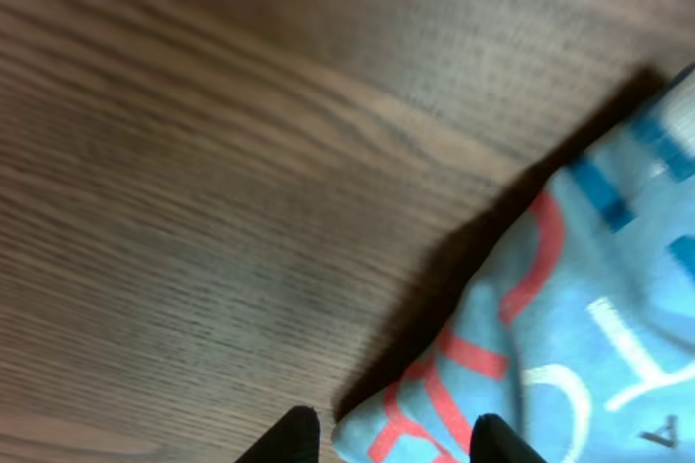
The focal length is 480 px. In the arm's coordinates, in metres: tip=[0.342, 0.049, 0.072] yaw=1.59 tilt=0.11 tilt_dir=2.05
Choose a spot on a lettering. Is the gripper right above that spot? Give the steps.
Lettering: pixel (691, 249)
Where the gripper would land: (374, 268)
Error right in the image ≈ 0.082 m
Error up in the image ≈ 0.022 m
Image right, in the arm's axes = (cos(yaw), sin(yaw)) = (cos(1.59), sin(1.59)) = (-0.019, 1.000)
Image up, in the arm's axes = (-sin(yaw), cos(yaw)) = (-1.000, -0.019)
Move = error right · image right + error up · image up = 0.082 · (-0.019, 1.000) + 0.022 · (-1.000, -0.019) = (-0.024, 0.082) m
Target = tip + move = (0.342, 0.049) + (-0.024, 0.082) = (0.318, 0.131) m
Length of the move = √((-0.024)² + 0.082²) = 0.085 m
Lined up (within 0.02 m)? 0.085 ≥ 0.02, so no
